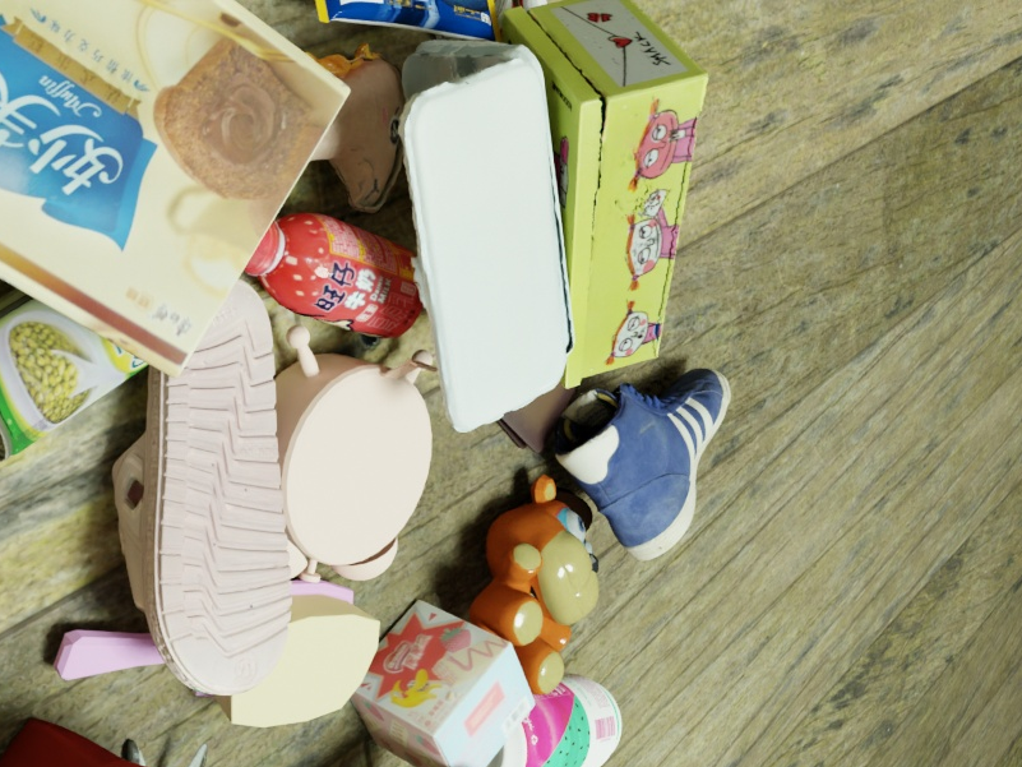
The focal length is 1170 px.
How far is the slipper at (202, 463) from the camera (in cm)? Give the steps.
Edges: (231, 290), (260, 683)
Physical size across the line of sight ≈ 22.6 cm
Apparent size = √((260 - 231)² + (683 - 290)²) = 394 px
Distance = focal length × physical size / apparent size = 1170 × 22.6 / 394 = 67.1 cm
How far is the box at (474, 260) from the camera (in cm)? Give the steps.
Edges: (445, 39), (494, 423)
Physical size across the line of sight ≈ 23.1 cm
Apparent size = √((494 - 445)² + (423 - 39)²) = 387 px
Distance = focal length × physical size / apparent size = 1170 × 23.1 / 387 = 69.8 cm
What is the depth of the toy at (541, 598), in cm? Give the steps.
Edges: (545, 475), (536, 694)
Physical size across the line of sight ≈ 17.1 cm
Apparent size = √((545 - 536)² + (694 - 475)²) = 219 px
Distance = focal length × physical size / apparent size = 1170 × 17.1 / 219 = 91.4 cm
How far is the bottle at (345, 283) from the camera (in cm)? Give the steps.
Edges: (259, 244), (423, 310)
Physical size across the line of sight ≈ 10.5 cm
Apparent size = √((423 - 259)² + (310 - 244)²) = 177 px
Distance = focal length × physical size / apparent size = 1170 × 10.5 / 177 = 69.4 cm
